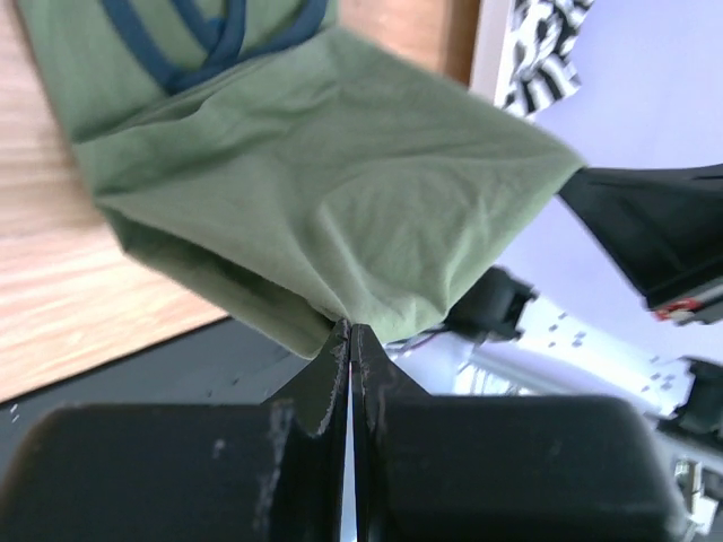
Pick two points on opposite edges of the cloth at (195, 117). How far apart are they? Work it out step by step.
Physical size ≈ 24.5 cm
Edges: (26, 23), (480, 276)
Size in pixels = √((480 − 26)² + (276 − 23)²) = 520 px
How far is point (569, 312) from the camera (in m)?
0.780
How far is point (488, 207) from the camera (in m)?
0.221
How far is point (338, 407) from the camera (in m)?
0.077
